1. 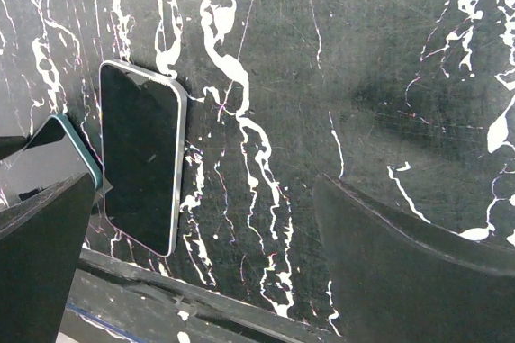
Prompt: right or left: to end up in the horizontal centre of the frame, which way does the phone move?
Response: Right

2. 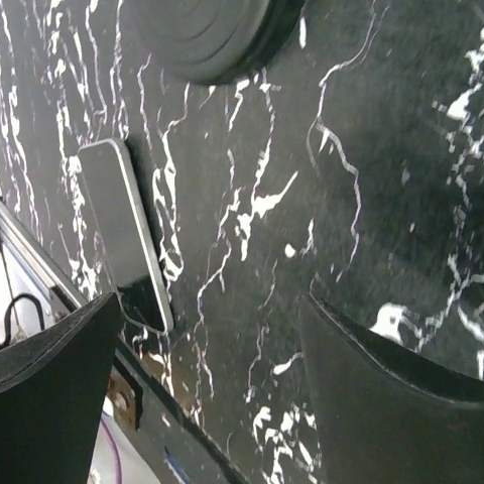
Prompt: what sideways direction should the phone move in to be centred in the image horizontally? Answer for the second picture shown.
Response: Right

